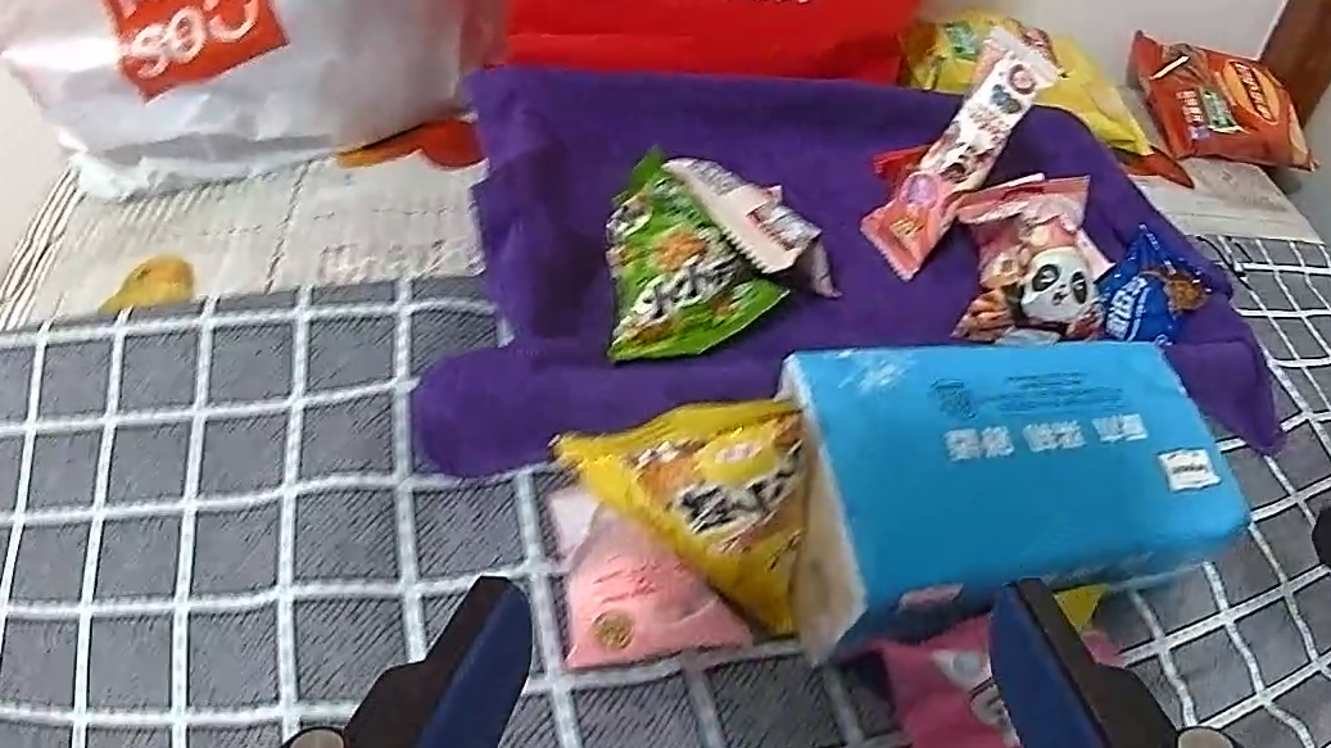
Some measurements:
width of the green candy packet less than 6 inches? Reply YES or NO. YES
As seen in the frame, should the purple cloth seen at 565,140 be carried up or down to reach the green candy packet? Down
